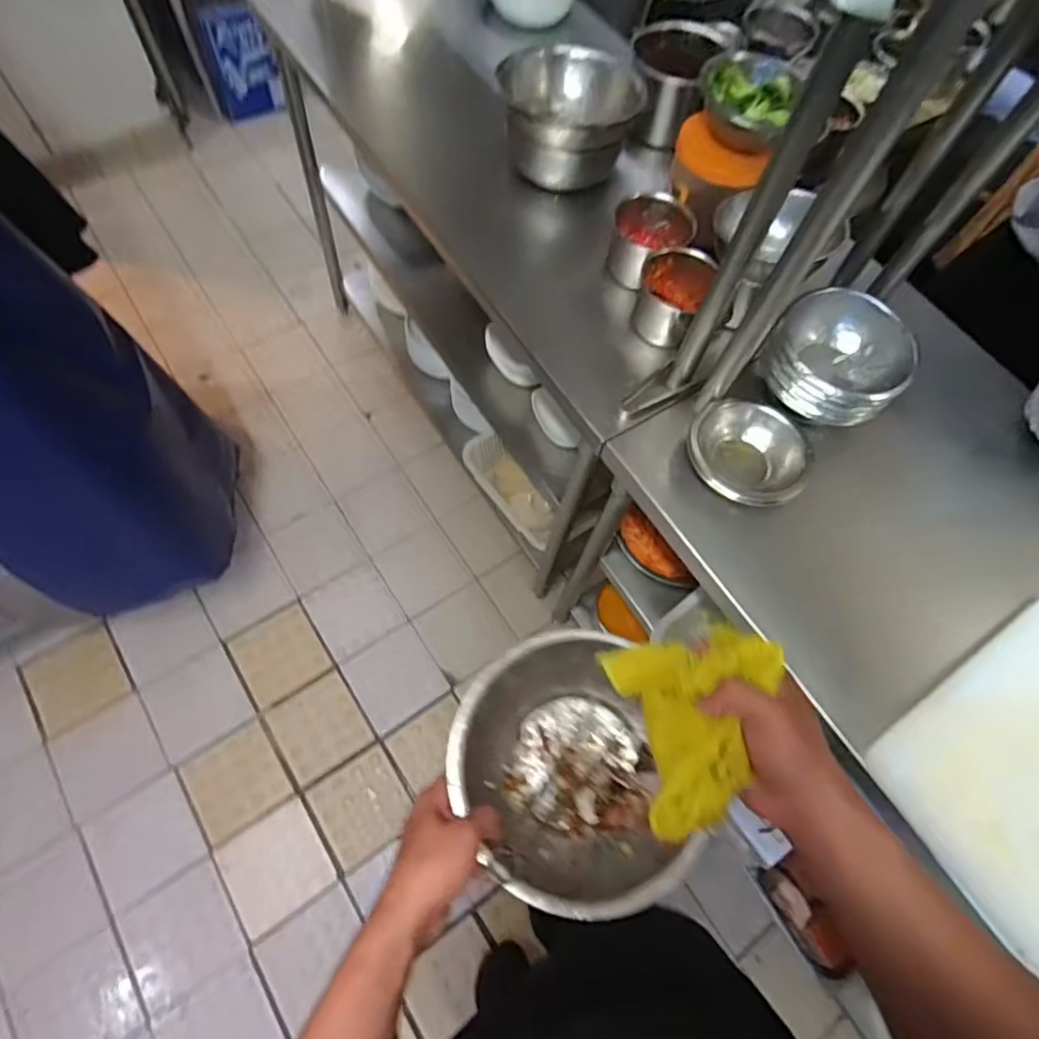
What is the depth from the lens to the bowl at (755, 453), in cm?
75.5
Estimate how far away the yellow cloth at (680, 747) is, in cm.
41.0
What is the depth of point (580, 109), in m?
0.892
